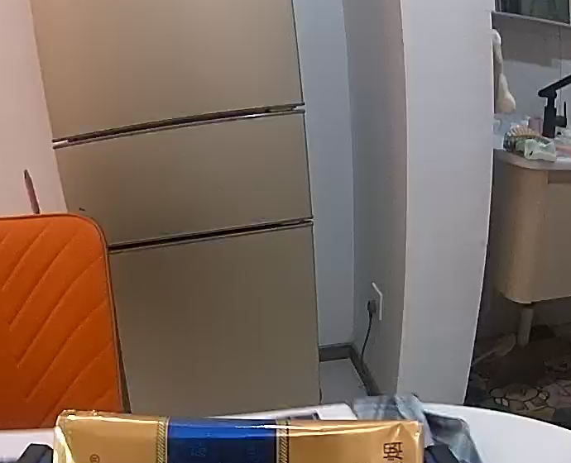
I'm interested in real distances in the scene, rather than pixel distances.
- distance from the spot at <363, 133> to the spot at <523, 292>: 0.65 m.
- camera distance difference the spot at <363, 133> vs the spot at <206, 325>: 0.34 m.
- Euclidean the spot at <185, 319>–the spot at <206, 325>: 0.05 m.
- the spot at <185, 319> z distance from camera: 1.13 m.
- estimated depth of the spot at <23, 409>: 0.65 m.
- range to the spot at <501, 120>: 1.43 m.
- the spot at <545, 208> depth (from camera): 1.25 m.
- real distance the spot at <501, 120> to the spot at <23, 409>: 1.44 m.
